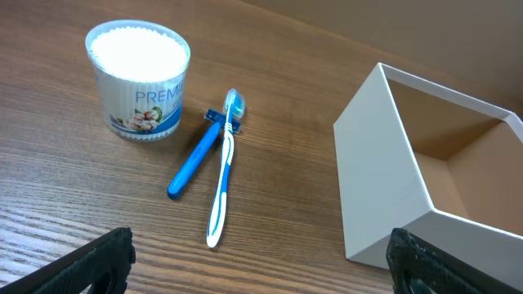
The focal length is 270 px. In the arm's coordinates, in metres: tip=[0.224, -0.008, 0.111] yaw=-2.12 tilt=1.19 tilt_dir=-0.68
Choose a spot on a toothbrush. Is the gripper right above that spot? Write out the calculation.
Toothbrush: pixel (222, 176)
Spot straight below the gripper: below the picture
Offset right in the picture ~ -0.002 m
Offset up in the picture ~ 0.104 m
Picture right, in the arm's axes = (cos(yaw), sin(yaw)) = (cos(-2.12), sin(-2.12)) = (-0.522, -0.853)
Picture up, in the arm's axes = (-sin(yaw), cos(yaw)) = (0.853, -0.522)
Move = offset right * picture right + offset up * picture up = -0.002 * (-0.522, -0.853) + 0.104 * (0.853, -0.522) = (0.090, -0.053) m
Goal = tip + move = (0.224, -0.008) + (0.090, -0.053) = (0.314, -0.061) m
Distance to move = sqrt(0.090**2 + (-0.053)**2) = 0.104 m
Lined up (within 0.02 m)? 0.104 >= 0.02, so no
